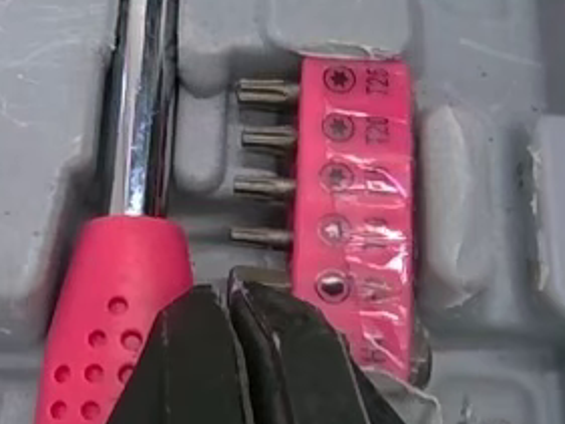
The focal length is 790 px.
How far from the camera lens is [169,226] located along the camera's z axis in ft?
0.35

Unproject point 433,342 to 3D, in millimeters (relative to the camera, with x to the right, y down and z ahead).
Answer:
(20, 18, 112)

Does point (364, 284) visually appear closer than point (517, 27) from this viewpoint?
Yes

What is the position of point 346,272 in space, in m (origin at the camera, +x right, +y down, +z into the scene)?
(0.008, 0.008, 0.105)

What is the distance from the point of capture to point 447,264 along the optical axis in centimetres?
10.9

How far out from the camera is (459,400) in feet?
0.36

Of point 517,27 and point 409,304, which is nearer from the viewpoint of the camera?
point 409,304

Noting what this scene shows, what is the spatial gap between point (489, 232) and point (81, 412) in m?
0.06

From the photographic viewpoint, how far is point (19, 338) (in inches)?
3.99

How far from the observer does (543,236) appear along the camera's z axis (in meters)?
0.11

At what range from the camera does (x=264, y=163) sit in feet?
0.38

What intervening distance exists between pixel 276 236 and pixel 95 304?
0.087ft

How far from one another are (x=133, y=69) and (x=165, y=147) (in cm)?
1.3

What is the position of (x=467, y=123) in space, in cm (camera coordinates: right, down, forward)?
(2.6, -1.2, 11.7)

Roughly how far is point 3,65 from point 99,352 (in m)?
0.04

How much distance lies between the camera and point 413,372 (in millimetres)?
103

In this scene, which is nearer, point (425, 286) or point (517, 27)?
point (425, 286)

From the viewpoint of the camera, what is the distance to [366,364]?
101 mm

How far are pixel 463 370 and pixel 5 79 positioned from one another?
0.249ft

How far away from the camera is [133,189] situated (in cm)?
10.8
